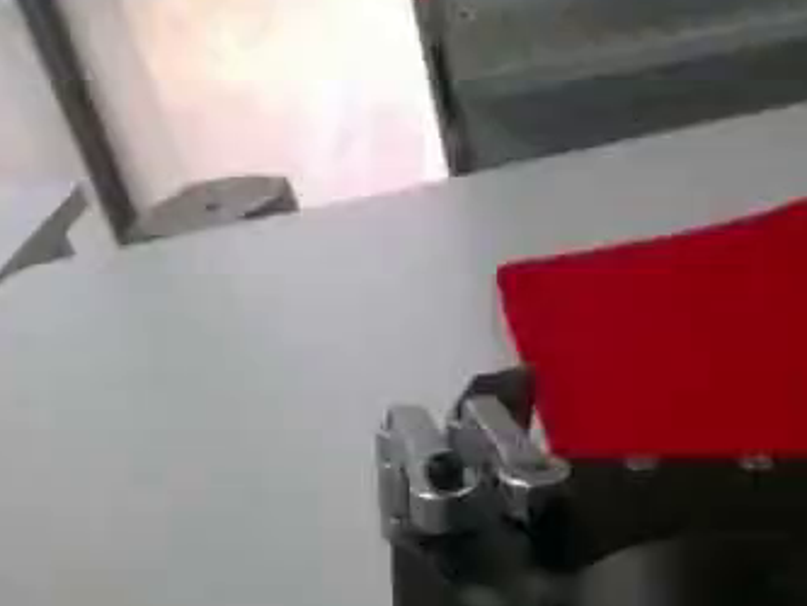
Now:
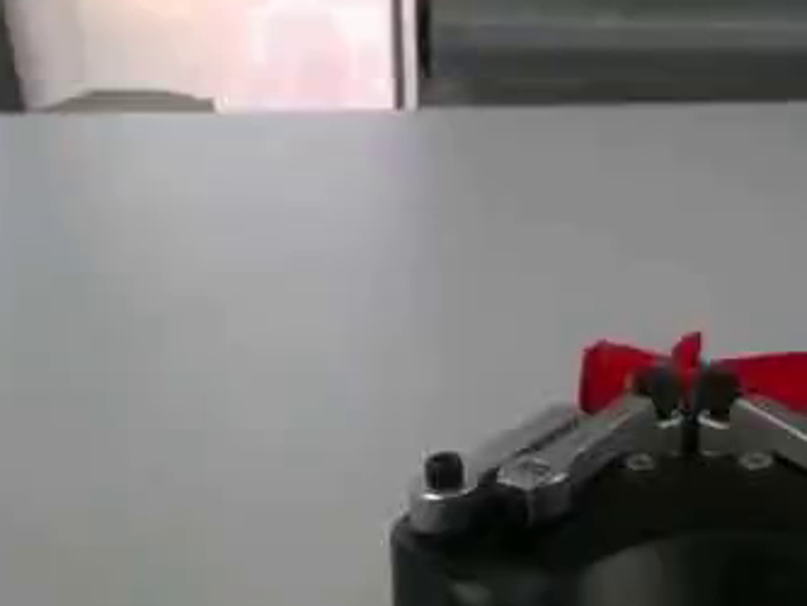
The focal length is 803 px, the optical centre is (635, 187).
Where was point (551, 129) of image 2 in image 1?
[544, 178]
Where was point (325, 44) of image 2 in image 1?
[376, 105]
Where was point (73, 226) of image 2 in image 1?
[182, 329]
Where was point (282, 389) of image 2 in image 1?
[336, 429]
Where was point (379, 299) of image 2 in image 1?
[403, 351]
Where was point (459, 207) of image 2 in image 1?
[465, 264]
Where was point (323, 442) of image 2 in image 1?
[366, 462]
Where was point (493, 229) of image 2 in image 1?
[491, 278]
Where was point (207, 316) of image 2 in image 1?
[281, 383]
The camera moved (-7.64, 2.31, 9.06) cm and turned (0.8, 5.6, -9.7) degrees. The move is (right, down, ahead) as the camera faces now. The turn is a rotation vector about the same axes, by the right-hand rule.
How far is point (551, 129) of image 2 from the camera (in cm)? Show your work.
Match in image 1: (544, 178)
Lens distortion: small
Corrected for the turn = (544, 178) rotated by (-0.8, -5.6, 9.7) degrees = (466, 167)
Parallax in x = 466 − 551 = -85 px
Pixels from centre = 466 − 635 = -169 px
Depth = (focal length × move right − pixels from centre × move ahead) / parallax = (803 × (-7.64) − (-169) × 9.06) / (-85) = (-6134.92 − (-1531.14)) / (-85) = -4603.78 / (-85) = 54.2 cm
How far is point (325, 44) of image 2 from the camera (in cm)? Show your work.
Match in image 1: (376, 105)
Lens distortion: small
Corrected for the turn = (376, 105) rotated by (-0.8, -5.6, 9.7) degrees = (305, 63)
Parallax in x = 305 − 325 = -20 px
Pixels from centre = 305 − 635 = -330 px
Depth = (focal length × move right − pixels from centre × move ahead) / parallax = (803 × (-7.64) − (-330) × 9.06) / (-20) = (-6134.92 − (-2989.8)) / (-20) = -3145.12 / (-20) = 157.3 cm
